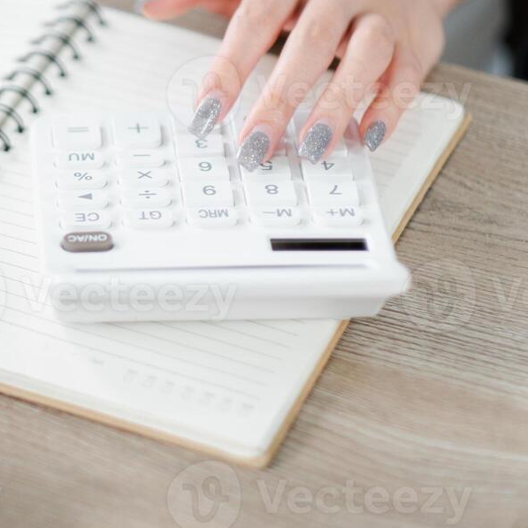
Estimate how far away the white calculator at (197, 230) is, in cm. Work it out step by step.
Edges: (39, 218), (380, 213)
Actual size ~ 11.5 cm
Size in the image = sqrt((380 - 39)**2 + (218 - 213)**2) = 341 px
Focal length ~ 2990 px
Distance from the camera = focal length * actual size / size in the image = 2990 * 11.5 / 341 = 100.8 cm
